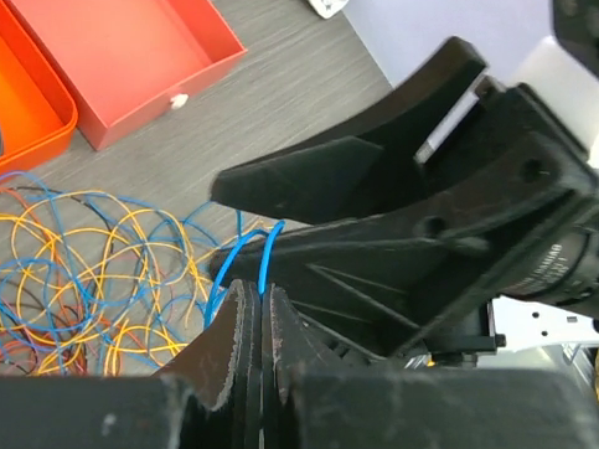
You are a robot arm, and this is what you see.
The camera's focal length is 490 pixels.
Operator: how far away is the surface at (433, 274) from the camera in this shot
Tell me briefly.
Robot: Estimated at 0.179 m.
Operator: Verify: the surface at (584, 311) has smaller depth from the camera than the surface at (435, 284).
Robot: No.
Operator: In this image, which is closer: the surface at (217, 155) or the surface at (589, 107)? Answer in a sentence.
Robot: The surface at (589, 107) is closer to the camera.
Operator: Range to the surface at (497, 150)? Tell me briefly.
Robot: 0.182 m or so.
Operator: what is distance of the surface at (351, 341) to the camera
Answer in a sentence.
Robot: It's 0.191 m away.
